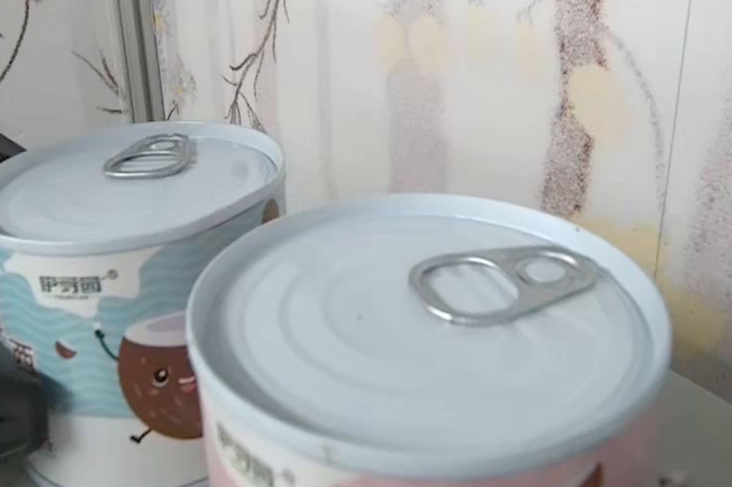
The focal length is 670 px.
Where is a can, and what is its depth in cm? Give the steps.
Pixel: (430, 345)
Opposite edges: (211, 480), (648, 480)
Size in pixels = 648 - 211 = 437 px
Real size ~ 6.0 cm
Depth = focal length * real size / size in pixels = 670 * 6.0 / 437 = 9.2 cm
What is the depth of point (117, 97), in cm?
77.2
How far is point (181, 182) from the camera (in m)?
0.16
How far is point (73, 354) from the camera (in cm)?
14.0
